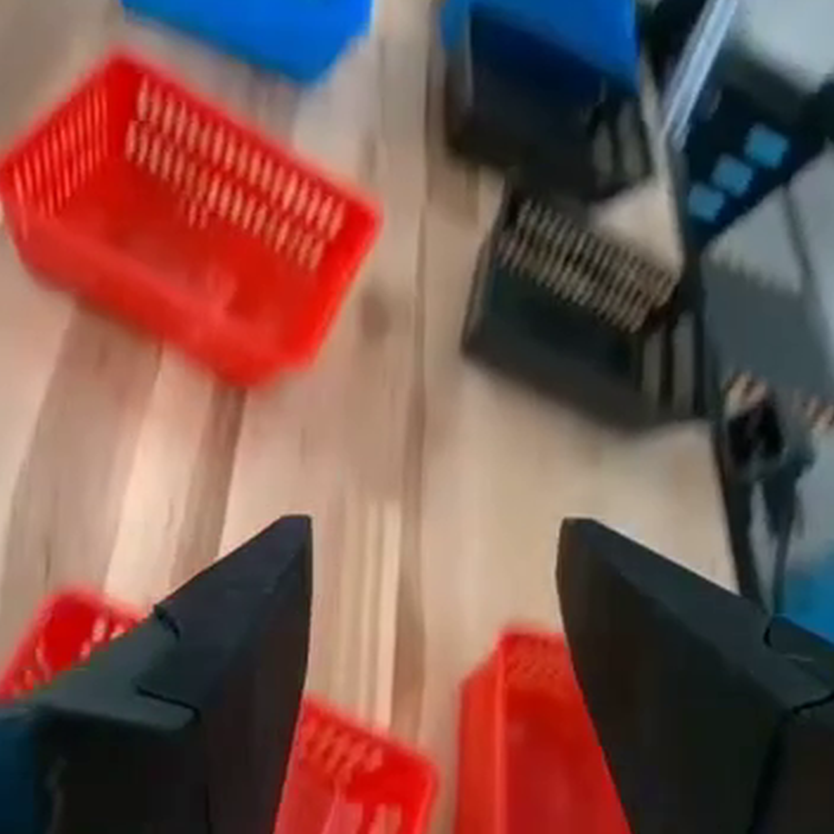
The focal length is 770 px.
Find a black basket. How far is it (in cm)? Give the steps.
Location: (581, 328)
Endpoints: (479, 264), (704, 371)
Apparent size = √((704 − 479)² + (371 − 264)²) = 249 px
True size ≈ 15.2 cm
Distance from the camera = focal length × true size / apparent size = 770 × 15.2 / 249 = 47.0 cm
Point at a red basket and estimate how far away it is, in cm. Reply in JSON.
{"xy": [171, 216], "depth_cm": 40.3}
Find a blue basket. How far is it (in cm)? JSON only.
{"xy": [287, 27], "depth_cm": 45.8}
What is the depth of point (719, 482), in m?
0.506
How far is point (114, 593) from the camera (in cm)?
31.4
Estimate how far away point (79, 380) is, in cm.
34.5
